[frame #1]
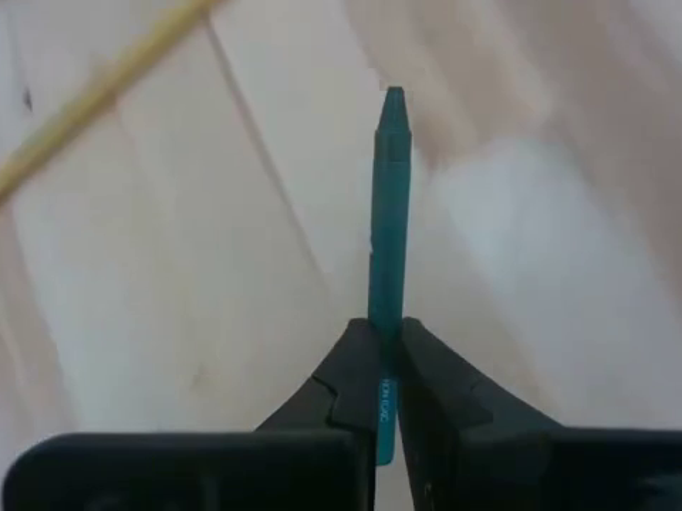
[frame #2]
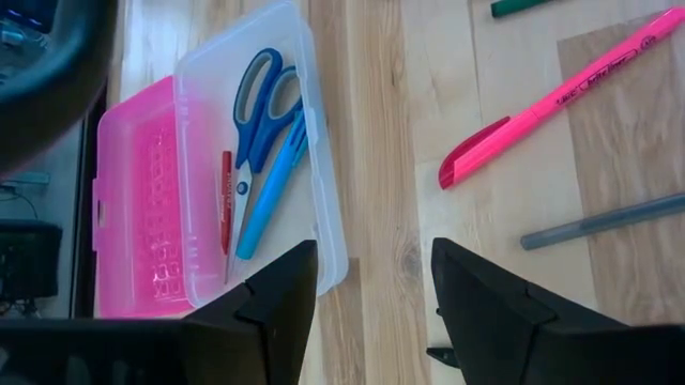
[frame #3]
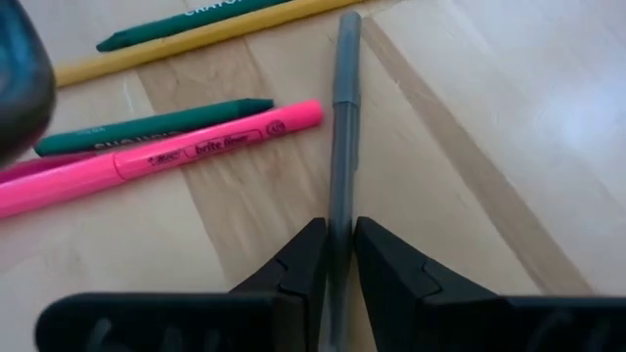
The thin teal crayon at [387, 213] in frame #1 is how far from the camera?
9.8 cm
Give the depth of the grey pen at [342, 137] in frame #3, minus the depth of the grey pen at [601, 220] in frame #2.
-7.6 cm
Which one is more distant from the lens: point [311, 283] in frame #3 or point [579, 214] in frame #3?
Point [579, 214] in frame #3
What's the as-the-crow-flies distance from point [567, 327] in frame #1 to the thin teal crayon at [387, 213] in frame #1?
7.0 cm
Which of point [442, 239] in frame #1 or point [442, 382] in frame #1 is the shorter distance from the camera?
Point [442, 382] in frame #1
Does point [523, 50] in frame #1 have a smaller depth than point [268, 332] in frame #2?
No
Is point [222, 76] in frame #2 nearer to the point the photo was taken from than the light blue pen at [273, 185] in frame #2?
No
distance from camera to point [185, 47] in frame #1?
17.1 cm
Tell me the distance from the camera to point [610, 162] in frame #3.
9.6 cm
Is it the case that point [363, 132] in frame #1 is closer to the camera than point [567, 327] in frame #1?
No
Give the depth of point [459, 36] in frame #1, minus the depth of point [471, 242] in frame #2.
-5.0 cm
